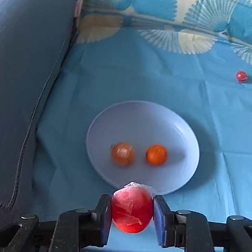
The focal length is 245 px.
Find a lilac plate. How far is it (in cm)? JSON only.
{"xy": [180, 132], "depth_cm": 45.5}
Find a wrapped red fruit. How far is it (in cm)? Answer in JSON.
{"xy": [131, 214], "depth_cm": 13.1}
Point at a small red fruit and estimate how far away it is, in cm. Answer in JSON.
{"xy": [241, 75], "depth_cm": 59.4}
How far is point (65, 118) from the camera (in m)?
0.454
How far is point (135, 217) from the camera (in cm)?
13.1
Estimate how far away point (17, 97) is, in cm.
34.2
